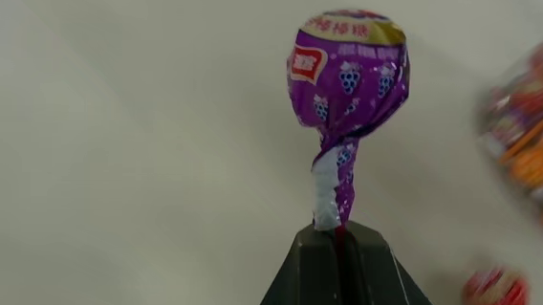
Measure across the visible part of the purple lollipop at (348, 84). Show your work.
Real span: about 4.7 cm
Endpoints: (348, 10), (348, 216)
Apparent span = 216 - 10 = 206 px
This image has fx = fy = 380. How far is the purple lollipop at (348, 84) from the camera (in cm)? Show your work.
Depth = focal length * real span / apparent span = 380 * 4.7 / 206 = 8.7 cm
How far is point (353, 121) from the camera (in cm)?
8.2
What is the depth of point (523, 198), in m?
0.211
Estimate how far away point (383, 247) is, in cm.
7.6
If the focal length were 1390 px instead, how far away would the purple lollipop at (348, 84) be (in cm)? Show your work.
Depth = focal length * real span / apparent span = 1390 * 4.7 / 206 = 31.7 cm
